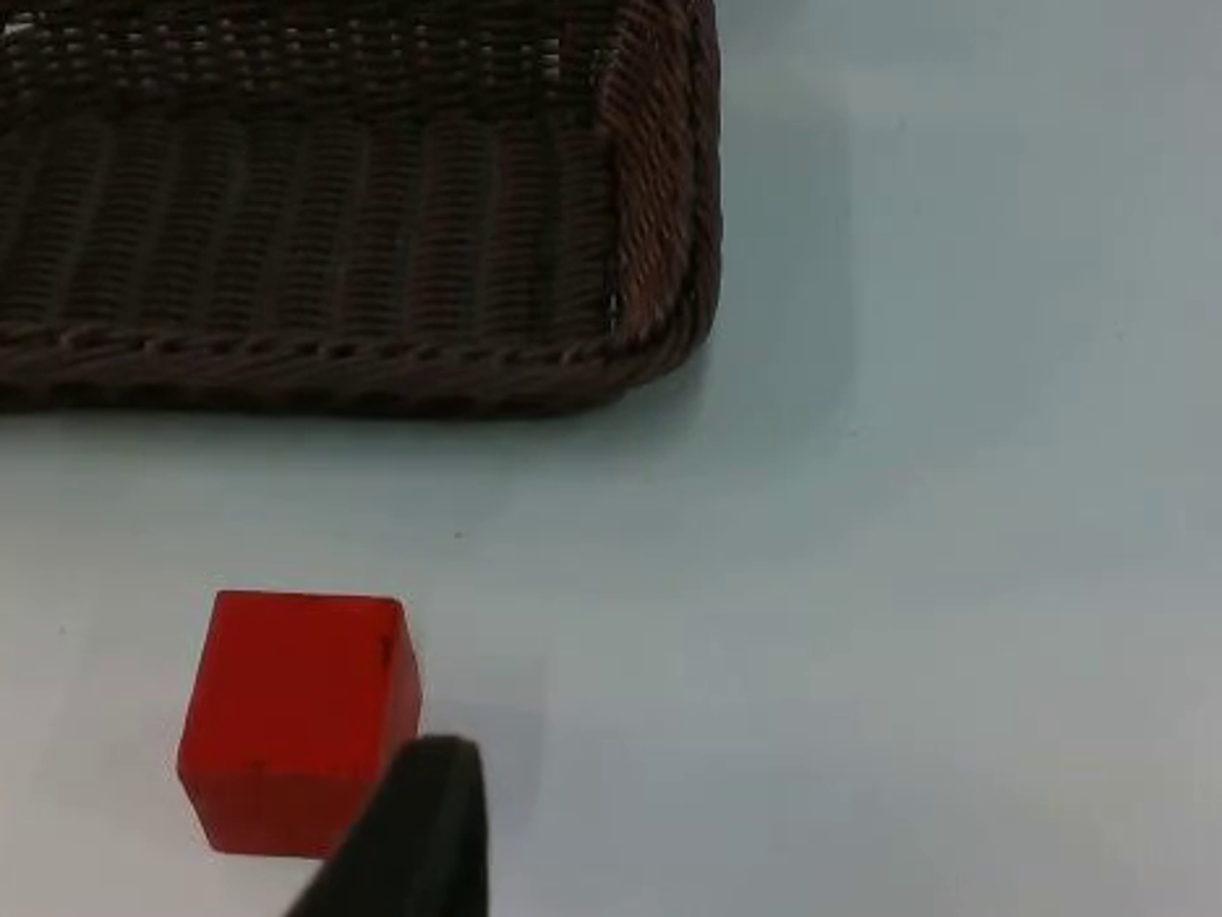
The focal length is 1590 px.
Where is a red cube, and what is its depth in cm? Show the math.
Position in the image: (306, 691)
Endpoints: (292, 856), (305, 598)
Span in pixels = √((305 - 292)² + (856 - 598)²) = 258 px
Actual span ≈ 6.6 cm
Distance = focal length · actual span / span in pixels = 1590 · 6.6 / 258 = 40.7 cm
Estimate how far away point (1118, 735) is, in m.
0.422
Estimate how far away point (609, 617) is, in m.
0.452
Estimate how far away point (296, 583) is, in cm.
46.4
